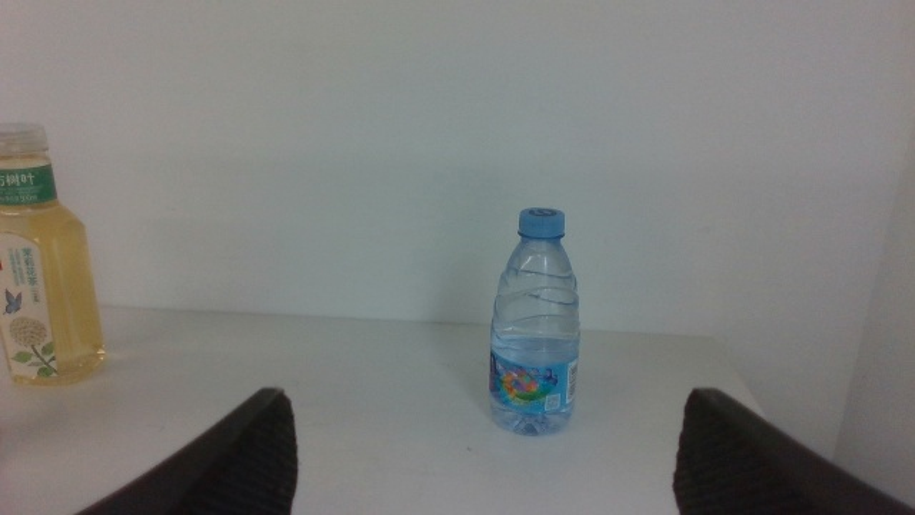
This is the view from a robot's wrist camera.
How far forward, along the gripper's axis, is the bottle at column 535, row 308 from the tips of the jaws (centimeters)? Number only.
31.6
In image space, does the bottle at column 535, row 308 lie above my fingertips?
yes
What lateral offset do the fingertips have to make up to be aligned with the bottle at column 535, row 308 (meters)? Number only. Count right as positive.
+0.047
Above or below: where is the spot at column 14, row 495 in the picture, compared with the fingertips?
below
